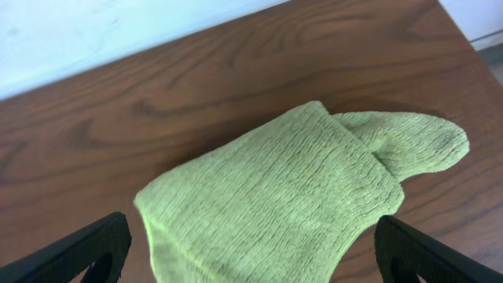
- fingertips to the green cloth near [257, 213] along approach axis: 8.9 centimetres.
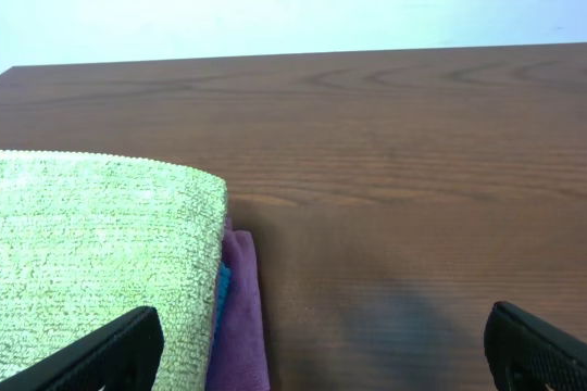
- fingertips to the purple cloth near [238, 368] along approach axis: 6.3 centimetres.
